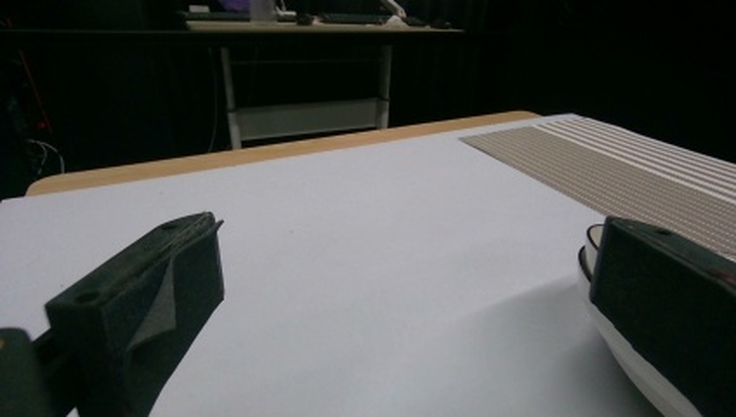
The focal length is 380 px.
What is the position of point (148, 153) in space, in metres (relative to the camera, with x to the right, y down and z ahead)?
(-0.895, -0.225, 1.525)

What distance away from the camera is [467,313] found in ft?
0.814

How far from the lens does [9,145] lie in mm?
1277

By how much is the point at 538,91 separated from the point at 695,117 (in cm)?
52.2

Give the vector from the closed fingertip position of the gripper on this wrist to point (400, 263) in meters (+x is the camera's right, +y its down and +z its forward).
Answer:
(0.015, 0.034, 0.178)

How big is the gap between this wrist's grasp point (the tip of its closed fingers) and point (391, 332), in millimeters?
136

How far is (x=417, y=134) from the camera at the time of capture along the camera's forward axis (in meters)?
0.572

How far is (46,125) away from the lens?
147.1 centimetres

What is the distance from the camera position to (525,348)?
226 millimetres

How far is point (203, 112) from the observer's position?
162.5 cm

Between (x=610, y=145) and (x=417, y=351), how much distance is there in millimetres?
482

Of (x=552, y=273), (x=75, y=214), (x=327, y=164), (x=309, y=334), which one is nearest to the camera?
(x=309, y=334)

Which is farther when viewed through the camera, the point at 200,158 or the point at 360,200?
the point at 200,158

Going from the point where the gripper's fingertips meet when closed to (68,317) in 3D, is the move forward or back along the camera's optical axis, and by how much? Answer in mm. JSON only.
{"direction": "back", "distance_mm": 60}

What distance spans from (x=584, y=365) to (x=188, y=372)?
0.221 metres

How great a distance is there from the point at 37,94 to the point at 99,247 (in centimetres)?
159.9

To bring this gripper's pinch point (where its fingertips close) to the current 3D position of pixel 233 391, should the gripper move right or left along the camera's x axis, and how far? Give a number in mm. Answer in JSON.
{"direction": "left", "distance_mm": 78}

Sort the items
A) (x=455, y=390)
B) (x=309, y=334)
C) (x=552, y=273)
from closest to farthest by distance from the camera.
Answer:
(x=455, y=390) < (x=309, y=334) < (x=552, y=273)

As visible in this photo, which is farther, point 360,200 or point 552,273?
point 360,200

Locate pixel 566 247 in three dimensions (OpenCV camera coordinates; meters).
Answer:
(0.169, 0.033, 0.319)

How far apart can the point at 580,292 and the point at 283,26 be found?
1.265 metres

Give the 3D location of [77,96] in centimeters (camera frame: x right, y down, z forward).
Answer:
(-111.3, -43.0, 142.8)

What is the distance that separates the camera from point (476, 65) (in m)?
1.561

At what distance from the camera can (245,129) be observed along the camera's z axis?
5.469 feet

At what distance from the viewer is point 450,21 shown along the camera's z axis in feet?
4.923

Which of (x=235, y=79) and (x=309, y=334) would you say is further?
(x=235, y=79)

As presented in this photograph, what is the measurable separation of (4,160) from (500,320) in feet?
5.275
